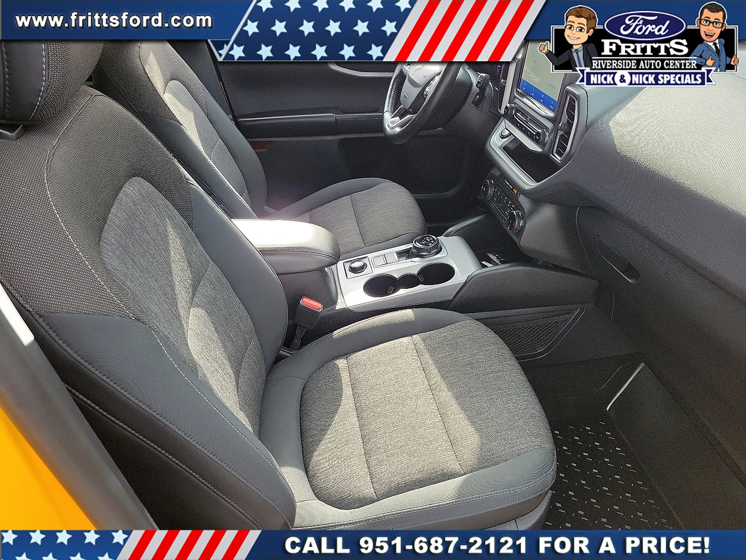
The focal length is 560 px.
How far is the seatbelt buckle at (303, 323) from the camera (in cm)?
108.7
